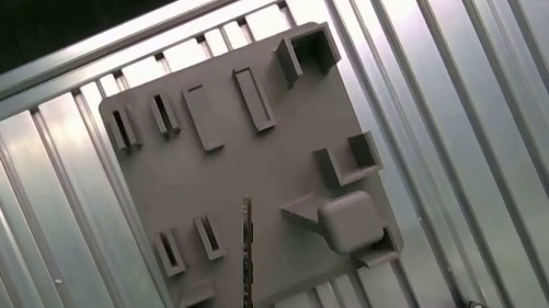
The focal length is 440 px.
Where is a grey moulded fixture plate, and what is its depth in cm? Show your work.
Location: (256, 122)
Edge pixels: (210, 61), (300, 290)
Size in pixels = √((300 − 210)² + (290 − 61)²) = 246 px
True size ≈ 21.4 cm
Depth = focal length × true size ÷ size in pixels = 440 × 21.4 ÷ 246 = 38.3 cm
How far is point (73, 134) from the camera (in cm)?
37.8
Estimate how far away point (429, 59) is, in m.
0.39
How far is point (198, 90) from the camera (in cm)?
36.7
